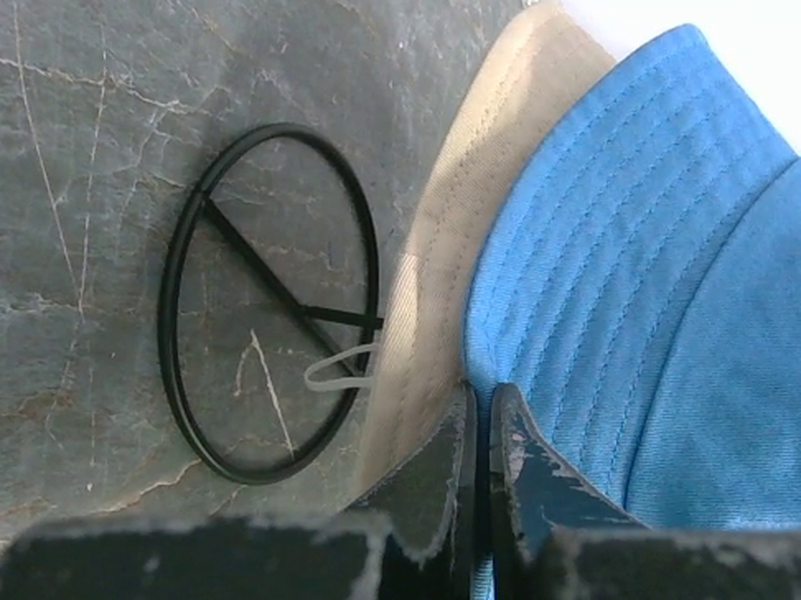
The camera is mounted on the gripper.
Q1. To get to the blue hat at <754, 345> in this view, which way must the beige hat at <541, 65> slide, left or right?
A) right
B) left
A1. A

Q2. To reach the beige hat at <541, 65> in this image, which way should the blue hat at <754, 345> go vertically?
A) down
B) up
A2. B

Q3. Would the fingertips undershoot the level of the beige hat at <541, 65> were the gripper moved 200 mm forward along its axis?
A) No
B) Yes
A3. A

